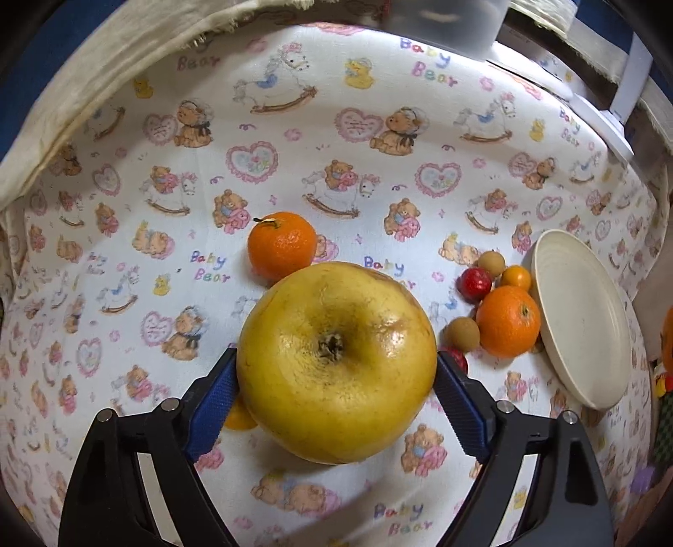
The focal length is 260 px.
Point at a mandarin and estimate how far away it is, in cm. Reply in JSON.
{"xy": [281, 246], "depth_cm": 15.1}
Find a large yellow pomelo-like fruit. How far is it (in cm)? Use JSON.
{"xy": [337, 362], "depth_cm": 8.1}
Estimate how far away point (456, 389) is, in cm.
8.2
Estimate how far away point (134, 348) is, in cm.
13.6
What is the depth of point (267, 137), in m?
0.14
